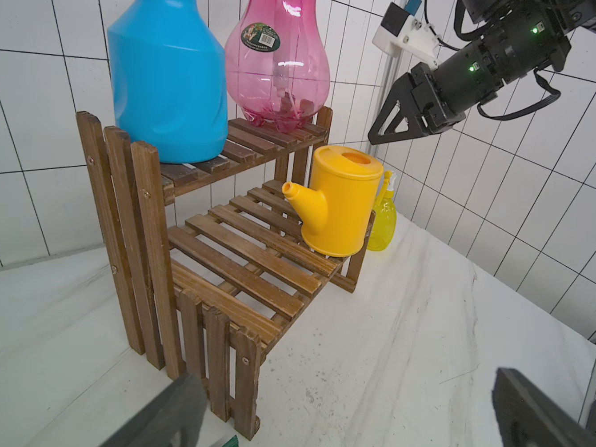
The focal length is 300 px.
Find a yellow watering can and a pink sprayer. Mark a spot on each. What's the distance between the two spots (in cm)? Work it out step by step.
Yellow watering can: pixel (331, 206), depth ≈ 38.1 cm
Pink sprayer: pixel (278, 69), depth ≈ 34.9 cm
Offset in the image plane ≈ 16.2 cm
Depth offset = 38.1 - 34.9 = 3.2 cm
Straight-line distance = √(offset in the image plane² + depth offset²) = √(16.2² + 3.2²) = 16.5 cm
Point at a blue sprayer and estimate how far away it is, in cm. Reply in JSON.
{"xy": [166, 53], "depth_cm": 23.1}
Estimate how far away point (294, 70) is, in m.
0.353
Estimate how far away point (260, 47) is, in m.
0.338
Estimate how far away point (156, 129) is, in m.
0.254
